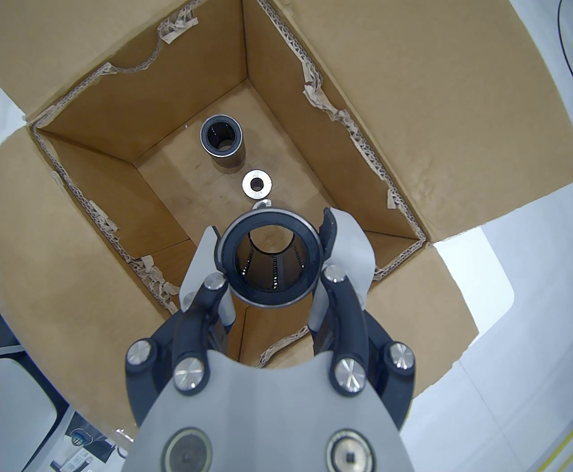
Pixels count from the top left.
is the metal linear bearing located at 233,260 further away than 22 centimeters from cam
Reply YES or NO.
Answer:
NO.
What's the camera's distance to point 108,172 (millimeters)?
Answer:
234 millimeters.
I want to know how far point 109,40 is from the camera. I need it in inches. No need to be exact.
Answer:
6 inches.
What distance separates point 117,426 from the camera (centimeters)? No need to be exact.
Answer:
18 centimeters.
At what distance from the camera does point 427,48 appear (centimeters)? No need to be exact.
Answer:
14 centimeters.
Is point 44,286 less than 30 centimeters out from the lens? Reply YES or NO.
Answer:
YES.
